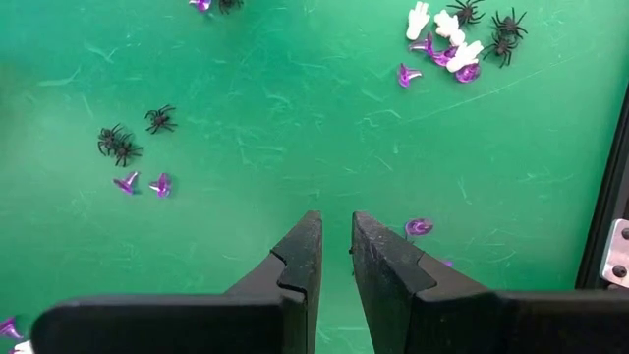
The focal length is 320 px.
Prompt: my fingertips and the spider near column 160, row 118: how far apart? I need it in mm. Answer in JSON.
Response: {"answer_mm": 273}

